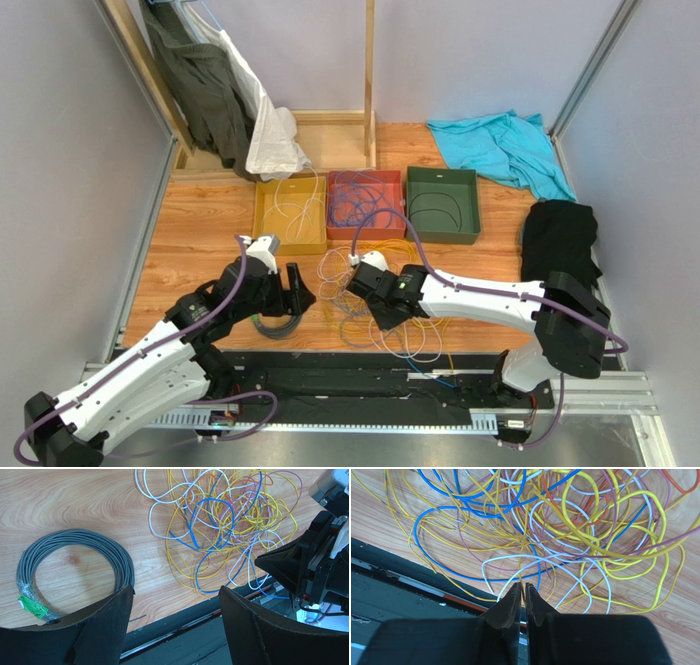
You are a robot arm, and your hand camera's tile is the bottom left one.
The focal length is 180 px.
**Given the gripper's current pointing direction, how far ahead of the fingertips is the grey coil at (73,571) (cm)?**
4.8

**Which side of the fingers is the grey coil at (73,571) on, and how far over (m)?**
left: 0.121

